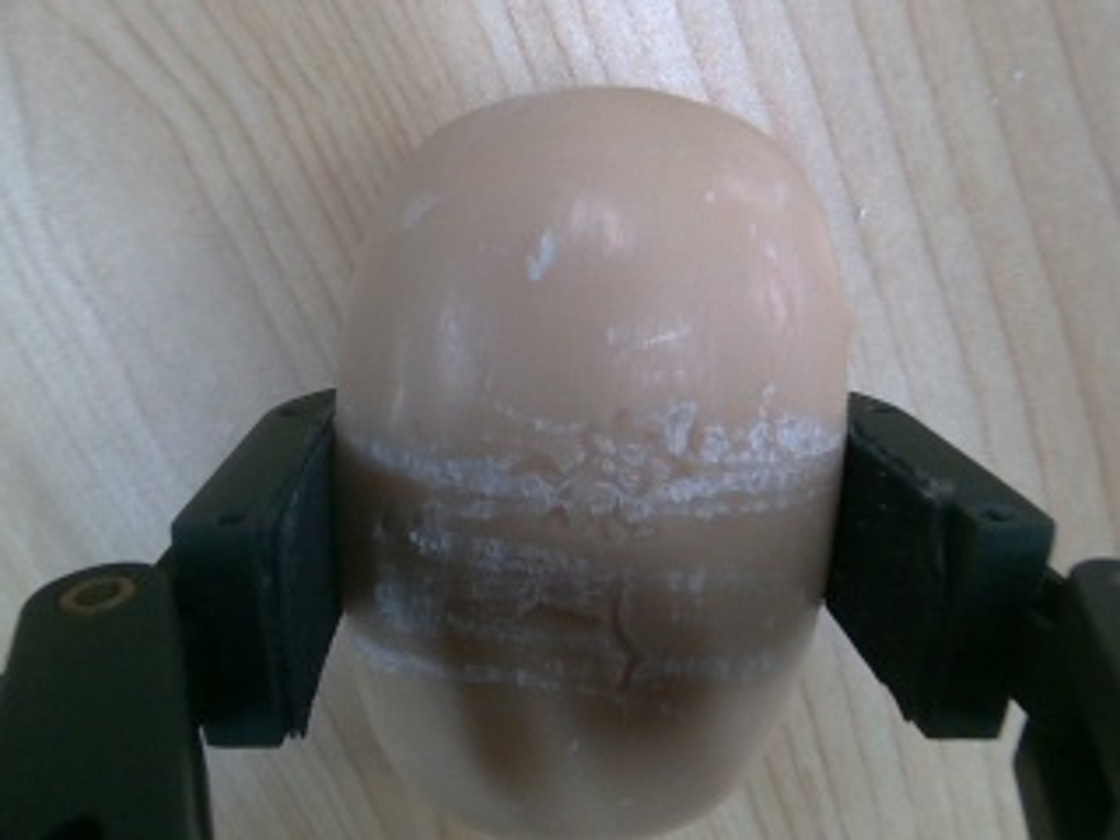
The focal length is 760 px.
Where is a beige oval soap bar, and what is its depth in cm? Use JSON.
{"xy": [589, 425], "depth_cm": 7.2}
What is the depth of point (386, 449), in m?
0.078
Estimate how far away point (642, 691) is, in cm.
8.1
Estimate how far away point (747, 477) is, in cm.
7.7
